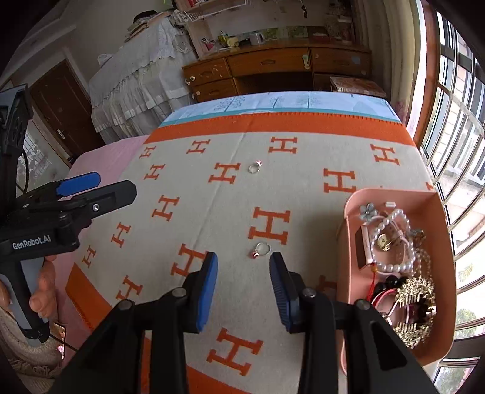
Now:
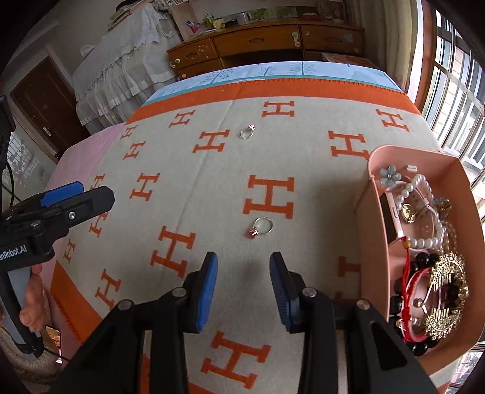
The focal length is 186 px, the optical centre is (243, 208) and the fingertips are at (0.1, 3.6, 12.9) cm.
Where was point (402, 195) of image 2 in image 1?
[379, 227]
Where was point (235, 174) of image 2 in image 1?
[243, 205]
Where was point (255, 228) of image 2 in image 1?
[257, 250]
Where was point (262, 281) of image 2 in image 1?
[260, 292]
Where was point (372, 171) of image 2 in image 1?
[349, 211]
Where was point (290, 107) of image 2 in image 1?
[293, 143]
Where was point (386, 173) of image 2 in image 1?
[365, 209]
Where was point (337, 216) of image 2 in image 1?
[321, 244]
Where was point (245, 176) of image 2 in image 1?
[251, 207]
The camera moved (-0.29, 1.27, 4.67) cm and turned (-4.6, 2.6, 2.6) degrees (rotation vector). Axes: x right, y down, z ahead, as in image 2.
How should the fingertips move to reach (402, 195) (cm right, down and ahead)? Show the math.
Same point in image 1: (379, 227)
Lens distortion: too large to triangulate
Estimated depth ≈ 11.9 cm
Right of the camera ≈ 14.2 cm
Down from the camera ≈ -1.2 cm
From the fingertips = (right, down, depth) - fingertips = (14.2, -1.2, 11.9) - (0.1, 3.6, 12.9) = (14.1, -4.8, -1.0) cm
Between the fingers? no
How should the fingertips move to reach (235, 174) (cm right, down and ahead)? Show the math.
Same point in image 1: (243, 205)
Lens distortion: small
Without the rotation = (243, 205) rotated by (4.6, -2.6, -2.6) degrees = (234, 190)
Parallax in y = 190 - 174 = 16 px
Pixels from centre = 190 - 208 = -18 px
Depth = (focal length · move down - pixels from centre · move ahead) / parallax = (186 · 1.27 - (-18) · 4.67) / 16 = (236.22 - (-84.06)) / 16 = 320.28 / 16 = 20.0 cm
Right of the camera = (x - centre x) · depth / focal length = (235 - 243) · 20.0 / 186 = -0.9 cm
Down from the camera = (y - centre y) · depth / focal length = (174 - 208) · 20.0 / 186 = -3.7 cm
From the fingertips = (right, down, depth) - fingertips = (-0.9, -3.7, 20.0) - (0.1, 3.6, 12.9) = (-1.0, -7.3, 7.1) cm
Between the fingers? no
